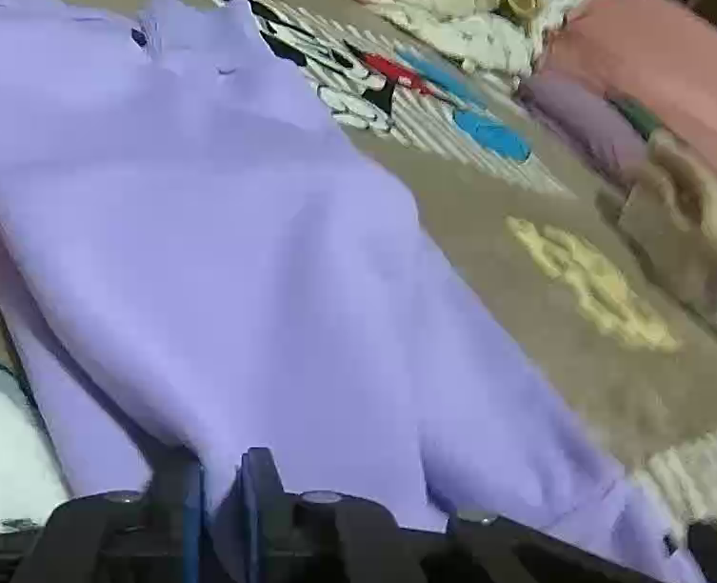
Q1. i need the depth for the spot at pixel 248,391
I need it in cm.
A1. 17.4 centimetres, roughly.

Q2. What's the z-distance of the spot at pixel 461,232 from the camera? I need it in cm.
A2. Estimated at 43.4 centimetres.

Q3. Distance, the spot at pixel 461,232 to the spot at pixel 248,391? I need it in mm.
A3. 282 millimetres or so.

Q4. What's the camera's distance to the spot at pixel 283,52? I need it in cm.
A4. Roughly 54.0 centimetres.

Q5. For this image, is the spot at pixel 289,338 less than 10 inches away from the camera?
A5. Yes

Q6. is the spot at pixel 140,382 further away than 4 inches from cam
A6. Yes

